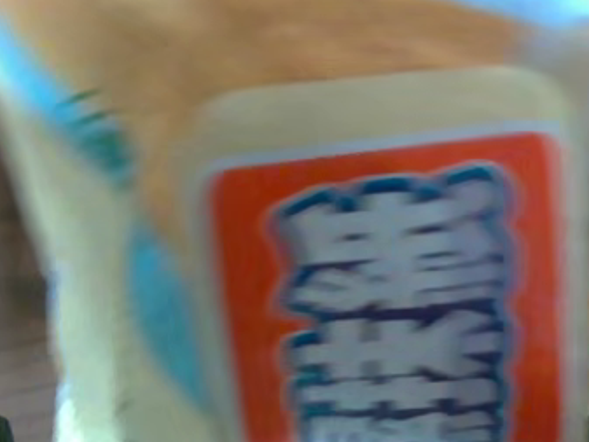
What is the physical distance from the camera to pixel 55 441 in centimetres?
11.7

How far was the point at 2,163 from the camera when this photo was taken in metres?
0.111

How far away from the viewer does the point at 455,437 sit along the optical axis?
75 mm

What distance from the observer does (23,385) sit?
11.6 cm

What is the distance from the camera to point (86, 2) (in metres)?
0.105

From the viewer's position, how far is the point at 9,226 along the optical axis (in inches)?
4.43

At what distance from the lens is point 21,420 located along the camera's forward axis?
0.382 feet
